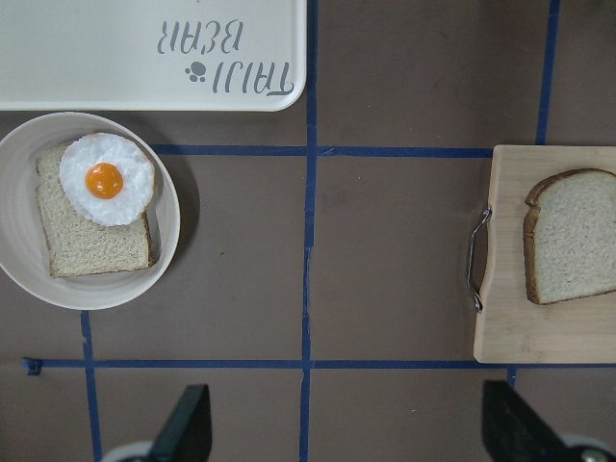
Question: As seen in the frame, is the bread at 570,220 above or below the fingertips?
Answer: Above

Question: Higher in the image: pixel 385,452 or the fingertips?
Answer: The fingertips

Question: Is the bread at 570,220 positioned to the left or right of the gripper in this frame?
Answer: Right

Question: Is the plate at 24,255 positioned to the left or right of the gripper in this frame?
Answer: Left

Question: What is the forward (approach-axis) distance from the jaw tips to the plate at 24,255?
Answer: 307 millimetres

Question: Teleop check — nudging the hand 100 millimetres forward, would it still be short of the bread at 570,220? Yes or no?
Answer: Yes

